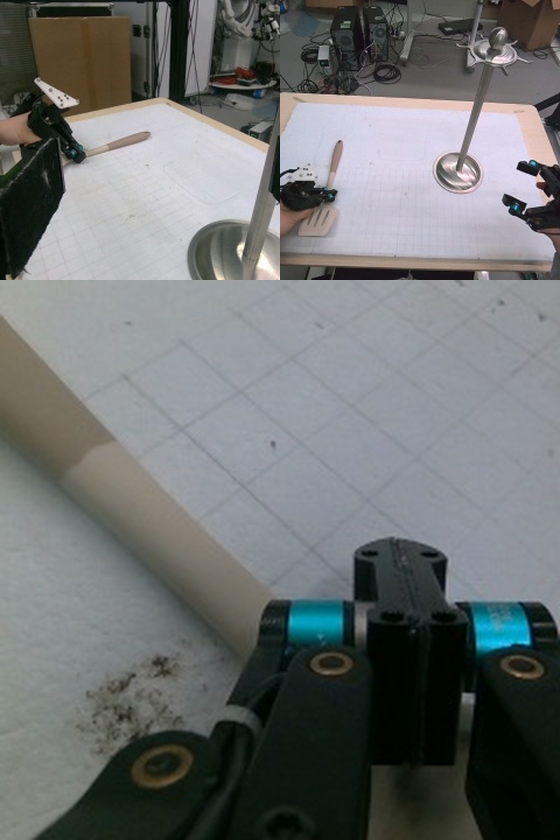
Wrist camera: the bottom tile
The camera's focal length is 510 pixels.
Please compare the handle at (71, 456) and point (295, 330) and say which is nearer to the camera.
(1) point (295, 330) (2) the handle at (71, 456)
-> 2
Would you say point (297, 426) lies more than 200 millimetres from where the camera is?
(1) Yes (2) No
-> 2
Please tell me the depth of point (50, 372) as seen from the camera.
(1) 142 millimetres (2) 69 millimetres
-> 1
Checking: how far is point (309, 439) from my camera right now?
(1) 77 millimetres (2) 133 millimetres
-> 2
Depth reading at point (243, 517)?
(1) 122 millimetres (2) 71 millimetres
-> 1
